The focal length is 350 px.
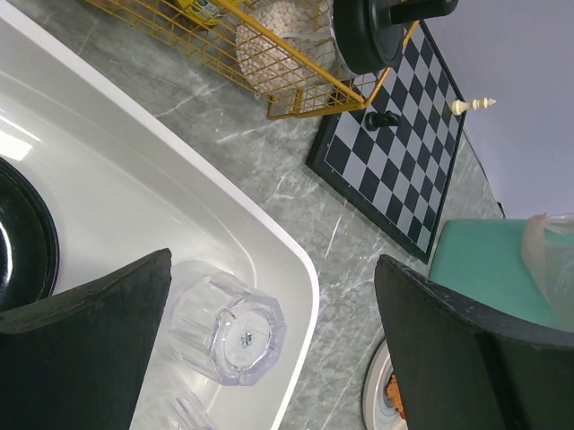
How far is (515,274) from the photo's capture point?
1.712 ft

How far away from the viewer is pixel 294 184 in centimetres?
38.7

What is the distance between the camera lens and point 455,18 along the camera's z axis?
51.4cm

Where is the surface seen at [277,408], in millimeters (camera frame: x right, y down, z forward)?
(-7, 155, 284)

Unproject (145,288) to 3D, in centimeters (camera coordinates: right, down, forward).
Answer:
(-4.9, 2.5, 12.3)

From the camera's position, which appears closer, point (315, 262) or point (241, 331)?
point (241, 331)

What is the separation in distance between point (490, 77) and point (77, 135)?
62.3cm

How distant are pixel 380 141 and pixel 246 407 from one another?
345 millimetres

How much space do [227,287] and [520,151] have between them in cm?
71.7

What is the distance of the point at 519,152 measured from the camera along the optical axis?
712 millimetres

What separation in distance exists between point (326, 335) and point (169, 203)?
267 mm

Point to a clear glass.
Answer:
(226,327)

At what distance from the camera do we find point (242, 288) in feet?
0.832

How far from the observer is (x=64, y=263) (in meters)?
0.239

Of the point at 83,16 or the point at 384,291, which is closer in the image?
the point at 384,291

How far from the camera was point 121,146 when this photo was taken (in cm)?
22.9

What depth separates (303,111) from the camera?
13.76 inches

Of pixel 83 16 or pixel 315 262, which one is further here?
pixel 315 262
